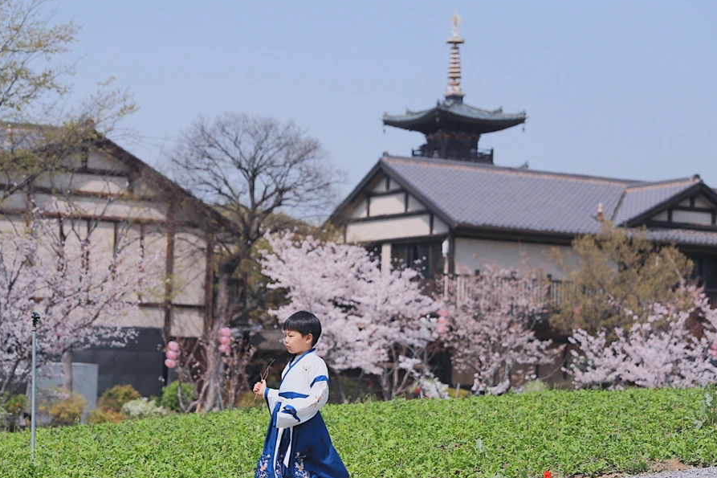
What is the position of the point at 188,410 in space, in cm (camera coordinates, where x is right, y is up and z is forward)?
(-378, -382, 2216)

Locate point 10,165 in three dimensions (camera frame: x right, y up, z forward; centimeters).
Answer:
(-673, 141, 1930)

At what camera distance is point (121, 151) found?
25579 mm

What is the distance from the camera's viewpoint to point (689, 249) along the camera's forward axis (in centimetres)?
2958

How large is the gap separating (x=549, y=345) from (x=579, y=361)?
235cm

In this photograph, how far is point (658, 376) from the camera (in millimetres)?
22221

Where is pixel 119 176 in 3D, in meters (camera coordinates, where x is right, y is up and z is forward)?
(-6.15, 1.61, 25.71)

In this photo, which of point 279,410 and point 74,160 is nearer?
point 279,410

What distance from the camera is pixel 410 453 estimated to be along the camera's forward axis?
1079 centimetres

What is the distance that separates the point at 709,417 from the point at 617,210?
63.7ft

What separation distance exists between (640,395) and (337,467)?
897cm

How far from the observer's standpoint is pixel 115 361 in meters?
25.3

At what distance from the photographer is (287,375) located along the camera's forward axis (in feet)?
26.0

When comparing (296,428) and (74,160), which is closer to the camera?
(296,428)

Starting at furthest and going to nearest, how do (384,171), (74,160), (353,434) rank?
(384,171)
(74,160)
(353,434)

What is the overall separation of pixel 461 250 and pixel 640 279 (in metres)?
5.34

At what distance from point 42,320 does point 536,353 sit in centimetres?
1236

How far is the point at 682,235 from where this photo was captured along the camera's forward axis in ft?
96.6

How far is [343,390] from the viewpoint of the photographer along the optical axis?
993 inches

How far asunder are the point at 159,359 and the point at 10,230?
4.93 metres

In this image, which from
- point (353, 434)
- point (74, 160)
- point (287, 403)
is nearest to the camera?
point (287, 403)

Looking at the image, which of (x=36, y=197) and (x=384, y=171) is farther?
(x=384, y=171)

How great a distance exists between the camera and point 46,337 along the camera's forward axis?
2007cm
